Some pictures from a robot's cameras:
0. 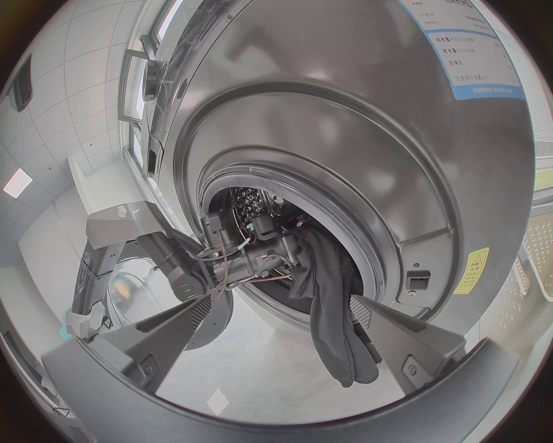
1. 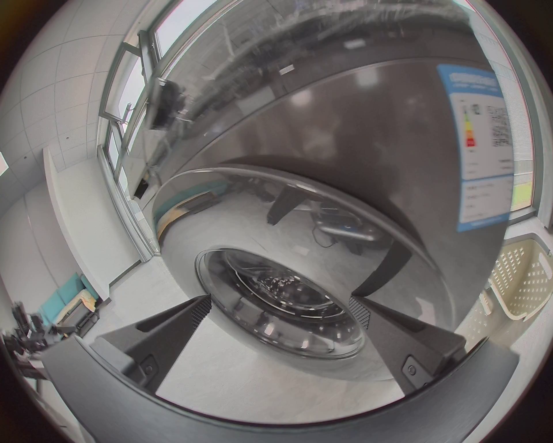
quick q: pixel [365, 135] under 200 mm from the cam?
Yes

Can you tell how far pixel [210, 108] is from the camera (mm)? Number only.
95

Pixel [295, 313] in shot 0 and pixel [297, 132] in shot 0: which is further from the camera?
pixel [295, 313] in shot 0

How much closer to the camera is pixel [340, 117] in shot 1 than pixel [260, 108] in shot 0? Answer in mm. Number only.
21

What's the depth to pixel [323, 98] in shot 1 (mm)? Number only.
71

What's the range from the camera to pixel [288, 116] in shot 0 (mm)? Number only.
90

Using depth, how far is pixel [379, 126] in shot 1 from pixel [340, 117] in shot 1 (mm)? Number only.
23

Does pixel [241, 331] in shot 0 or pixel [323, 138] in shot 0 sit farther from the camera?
pixel [241, 331] in shot 0

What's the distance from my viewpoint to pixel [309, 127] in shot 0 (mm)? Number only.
87

